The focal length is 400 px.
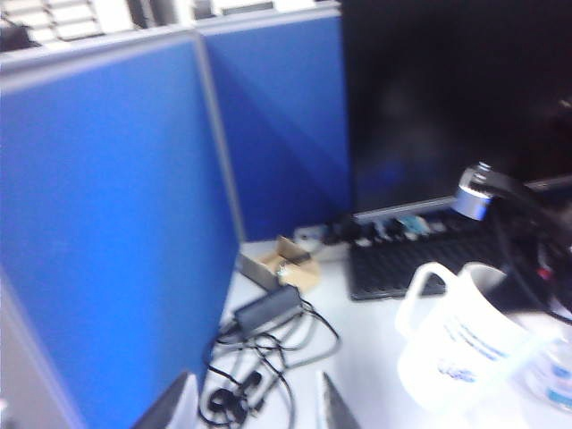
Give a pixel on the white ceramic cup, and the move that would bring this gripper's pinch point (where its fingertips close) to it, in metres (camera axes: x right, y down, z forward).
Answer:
[456,358], offset (0.141, 0.078, 0.235)

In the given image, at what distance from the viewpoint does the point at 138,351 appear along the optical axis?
39.8 centimetres

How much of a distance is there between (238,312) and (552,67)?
597 mm

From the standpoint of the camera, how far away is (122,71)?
1.394 feet

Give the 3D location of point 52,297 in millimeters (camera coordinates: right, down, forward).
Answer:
(-167, 57, 283)

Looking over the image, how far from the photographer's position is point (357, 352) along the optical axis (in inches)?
23.50

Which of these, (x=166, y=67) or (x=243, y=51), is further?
(x=243, y=51)

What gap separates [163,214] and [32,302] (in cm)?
23.7

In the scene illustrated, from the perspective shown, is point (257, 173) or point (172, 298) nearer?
point (172, 298)

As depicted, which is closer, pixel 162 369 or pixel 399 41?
pixel 162 369

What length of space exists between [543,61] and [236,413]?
0.651 meters

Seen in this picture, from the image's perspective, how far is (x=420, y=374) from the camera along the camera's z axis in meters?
0.363

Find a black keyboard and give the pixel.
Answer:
(420, 260)

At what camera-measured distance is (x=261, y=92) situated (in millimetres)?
765

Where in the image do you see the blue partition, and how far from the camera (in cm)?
(117, 223), 38.3 cm

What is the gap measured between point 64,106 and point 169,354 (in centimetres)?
29.3

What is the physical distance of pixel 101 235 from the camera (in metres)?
0.352

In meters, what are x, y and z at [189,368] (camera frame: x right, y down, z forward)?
(-0.136, 0.202, 0.537)

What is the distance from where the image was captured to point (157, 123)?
0.504 metres

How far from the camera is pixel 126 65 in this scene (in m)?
0.434
